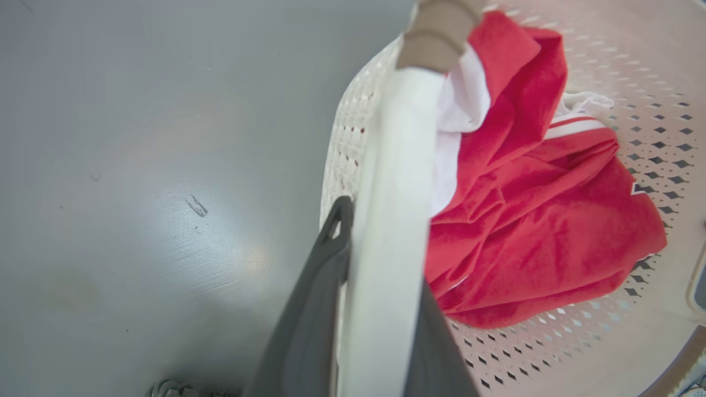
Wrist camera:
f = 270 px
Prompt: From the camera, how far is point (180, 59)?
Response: 0.15 m or so.

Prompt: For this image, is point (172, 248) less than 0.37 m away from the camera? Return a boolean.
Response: true

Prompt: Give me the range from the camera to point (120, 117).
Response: 0.15 m from the camera.

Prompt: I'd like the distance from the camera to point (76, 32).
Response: Its depth is about 0.13 m.

